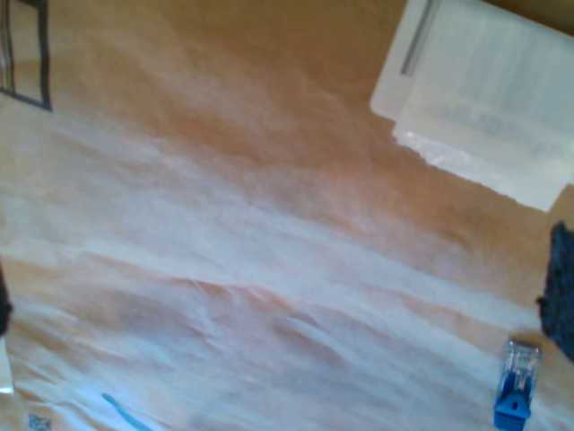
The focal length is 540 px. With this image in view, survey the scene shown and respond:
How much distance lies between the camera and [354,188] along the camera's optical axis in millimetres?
280

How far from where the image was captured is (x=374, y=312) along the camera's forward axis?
0.319 m

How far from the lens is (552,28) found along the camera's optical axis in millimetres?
217

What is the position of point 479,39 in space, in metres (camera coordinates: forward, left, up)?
(0.226, -0.080, 0.073)

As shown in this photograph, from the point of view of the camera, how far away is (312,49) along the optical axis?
0.249 m

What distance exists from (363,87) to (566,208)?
10.8 centimetres

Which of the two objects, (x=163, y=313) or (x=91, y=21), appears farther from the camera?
(x=163, y=313)

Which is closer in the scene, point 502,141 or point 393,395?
point 502,141

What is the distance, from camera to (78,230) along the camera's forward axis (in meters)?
0.362

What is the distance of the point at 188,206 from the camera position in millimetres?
320

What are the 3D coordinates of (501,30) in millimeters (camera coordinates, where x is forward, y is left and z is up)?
(222, -87, 76)

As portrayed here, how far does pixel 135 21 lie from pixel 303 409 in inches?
10.72

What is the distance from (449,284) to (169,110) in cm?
17.5

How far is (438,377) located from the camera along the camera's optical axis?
13.00 inches

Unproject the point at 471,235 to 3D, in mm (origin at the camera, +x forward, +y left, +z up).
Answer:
(276, -94, -8)

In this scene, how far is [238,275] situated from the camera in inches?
13.27

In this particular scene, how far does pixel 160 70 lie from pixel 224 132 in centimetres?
4.4

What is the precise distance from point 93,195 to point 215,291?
0.097 metres

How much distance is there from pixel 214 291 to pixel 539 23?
233 millimetres

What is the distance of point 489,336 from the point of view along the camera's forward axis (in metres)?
0.302

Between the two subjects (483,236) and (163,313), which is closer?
(483,236)
